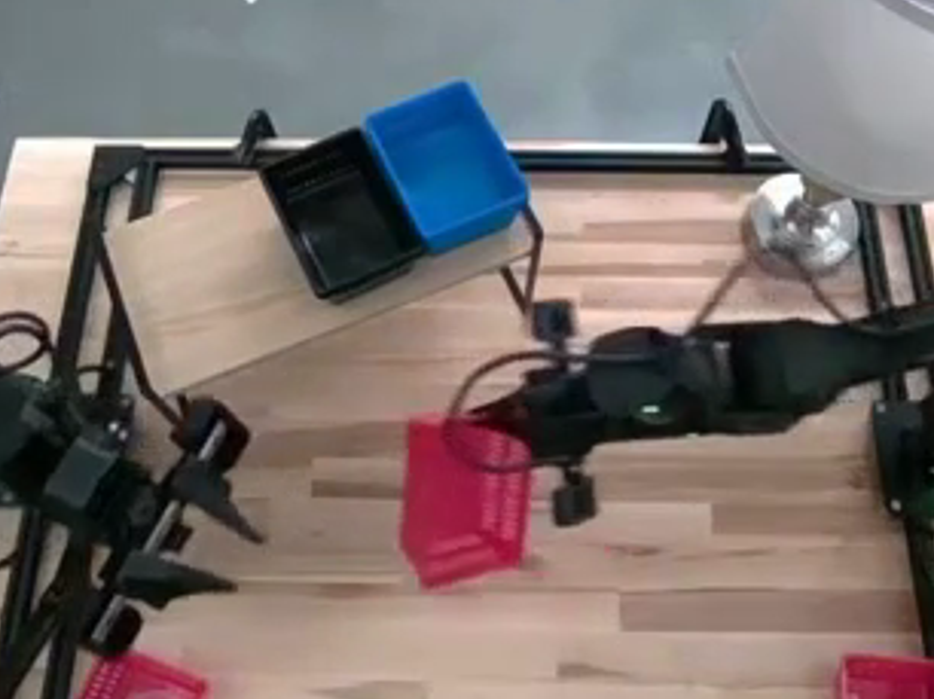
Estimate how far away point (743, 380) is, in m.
0.707
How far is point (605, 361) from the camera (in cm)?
67.8
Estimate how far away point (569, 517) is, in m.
0.764
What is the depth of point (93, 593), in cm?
64.0
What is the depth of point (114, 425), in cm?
65.7
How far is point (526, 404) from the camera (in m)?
0.727
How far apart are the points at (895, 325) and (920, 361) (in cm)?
3.0
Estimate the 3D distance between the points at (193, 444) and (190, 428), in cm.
2.9
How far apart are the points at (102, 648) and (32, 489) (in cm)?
13.4
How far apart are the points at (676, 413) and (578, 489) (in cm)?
12.0
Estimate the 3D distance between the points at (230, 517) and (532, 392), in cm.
23.2
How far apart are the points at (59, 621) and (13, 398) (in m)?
0.151
